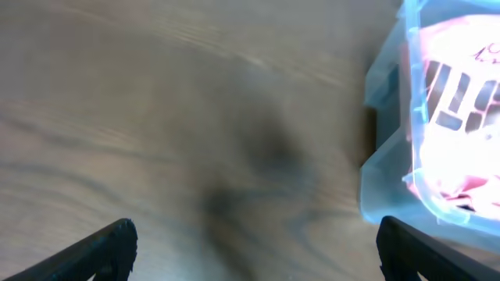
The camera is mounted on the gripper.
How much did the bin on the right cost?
I can't tell its price from a photo.
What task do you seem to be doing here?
Possibly handling items in a bin
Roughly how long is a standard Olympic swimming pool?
50 metres
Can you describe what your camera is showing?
Two dark gripper fingers reach in from the bottom edge over a dark, streaked brownish surface, with a blue-grey bin holding something pink and white at the right.
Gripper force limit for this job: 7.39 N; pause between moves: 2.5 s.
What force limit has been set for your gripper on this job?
The gripper force limit is 7.39 N.
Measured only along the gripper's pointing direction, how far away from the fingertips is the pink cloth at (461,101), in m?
0.130m.
